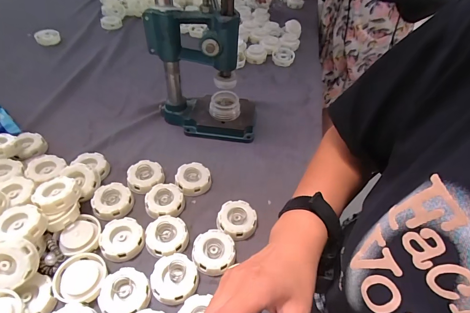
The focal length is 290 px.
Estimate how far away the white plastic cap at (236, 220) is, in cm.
45.7
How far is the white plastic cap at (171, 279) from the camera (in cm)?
39.0
